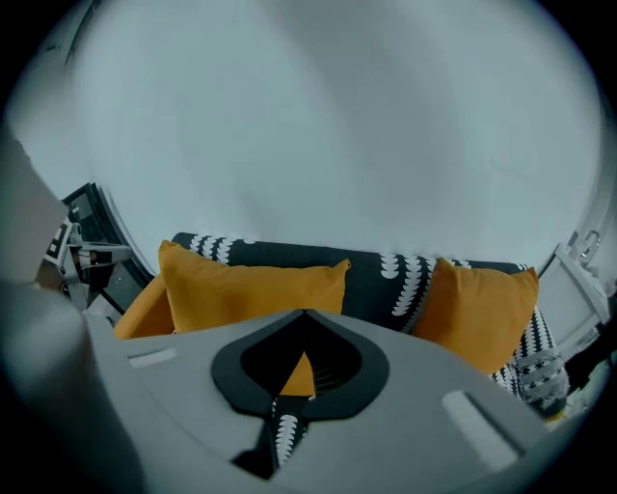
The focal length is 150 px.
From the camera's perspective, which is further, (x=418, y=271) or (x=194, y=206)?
(x=194, y=206)

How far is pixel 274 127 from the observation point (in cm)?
25.5

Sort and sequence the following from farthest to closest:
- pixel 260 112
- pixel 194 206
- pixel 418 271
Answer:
pixel 194 206 > pixel 418 271 > pixel 260 112

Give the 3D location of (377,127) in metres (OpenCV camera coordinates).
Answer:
(0.136, -0.227, 0.225)

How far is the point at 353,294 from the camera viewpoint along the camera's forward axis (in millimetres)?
353

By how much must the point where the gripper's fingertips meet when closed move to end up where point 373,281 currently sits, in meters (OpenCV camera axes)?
(0.171, 0.042, 0.235)

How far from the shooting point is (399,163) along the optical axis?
0.255 m

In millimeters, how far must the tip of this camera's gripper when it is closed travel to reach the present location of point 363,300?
301

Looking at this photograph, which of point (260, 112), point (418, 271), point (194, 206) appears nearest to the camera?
point (260, 112)

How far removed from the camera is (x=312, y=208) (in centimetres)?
35.0

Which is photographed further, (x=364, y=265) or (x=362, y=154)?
(x=364, y=265)

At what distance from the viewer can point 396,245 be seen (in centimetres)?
36.3

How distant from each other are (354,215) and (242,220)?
0.311 m

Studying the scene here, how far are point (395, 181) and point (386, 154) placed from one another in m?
0.063

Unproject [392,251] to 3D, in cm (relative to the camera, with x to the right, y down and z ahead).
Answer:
(23.7, 2.2, 37.4)

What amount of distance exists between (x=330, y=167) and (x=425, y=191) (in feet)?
0.752

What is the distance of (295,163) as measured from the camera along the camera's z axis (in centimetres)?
29.5

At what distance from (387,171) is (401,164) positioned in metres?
0.035

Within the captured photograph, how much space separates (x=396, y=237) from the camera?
352 millimetres

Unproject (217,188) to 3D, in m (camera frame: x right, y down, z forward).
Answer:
(-0.255, -0.154, 0.356)

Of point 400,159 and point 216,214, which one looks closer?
point 400,159

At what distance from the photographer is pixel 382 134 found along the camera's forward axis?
23.1cm

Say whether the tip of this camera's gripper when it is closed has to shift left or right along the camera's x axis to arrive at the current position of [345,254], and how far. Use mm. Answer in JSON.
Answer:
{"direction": "right", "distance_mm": 107}

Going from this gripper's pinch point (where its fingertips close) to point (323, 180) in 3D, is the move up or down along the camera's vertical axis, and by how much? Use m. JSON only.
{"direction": "up", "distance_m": 0.192}

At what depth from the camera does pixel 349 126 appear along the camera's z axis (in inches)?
9.26

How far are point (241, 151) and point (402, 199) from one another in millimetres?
392

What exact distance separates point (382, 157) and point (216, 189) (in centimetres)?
42.5
